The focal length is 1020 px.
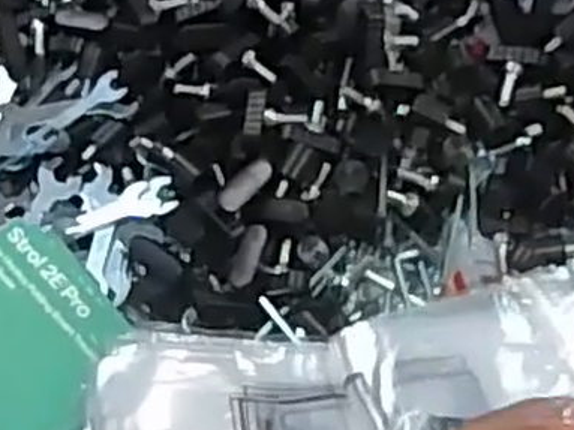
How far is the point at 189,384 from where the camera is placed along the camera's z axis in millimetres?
524

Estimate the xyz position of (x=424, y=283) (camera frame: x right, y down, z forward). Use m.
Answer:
(0.079, 0.041, 0.625)

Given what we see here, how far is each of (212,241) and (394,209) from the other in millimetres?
114

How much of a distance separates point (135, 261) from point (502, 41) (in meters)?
0.269

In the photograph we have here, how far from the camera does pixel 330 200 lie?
1.955ft

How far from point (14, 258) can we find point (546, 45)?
0.351 meters

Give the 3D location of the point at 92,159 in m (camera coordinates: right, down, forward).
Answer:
(-0.129, -0.037, 0.669)

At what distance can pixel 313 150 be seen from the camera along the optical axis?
2.029 ft

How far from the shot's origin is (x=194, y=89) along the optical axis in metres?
0.662

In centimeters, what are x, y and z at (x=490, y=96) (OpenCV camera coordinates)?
(12.3, -7.2, 66.8)

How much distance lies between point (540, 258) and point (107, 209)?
0.258 meters

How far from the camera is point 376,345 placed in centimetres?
55.0

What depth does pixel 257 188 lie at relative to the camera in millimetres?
594

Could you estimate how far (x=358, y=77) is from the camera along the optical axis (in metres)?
0.647

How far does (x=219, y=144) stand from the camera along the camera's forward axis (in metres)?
0.640

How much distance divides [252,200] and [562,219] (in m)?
0.189

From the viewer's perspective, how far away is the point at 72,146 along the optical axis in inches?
26.02

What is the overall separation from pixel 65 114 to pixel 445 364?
0.301 m
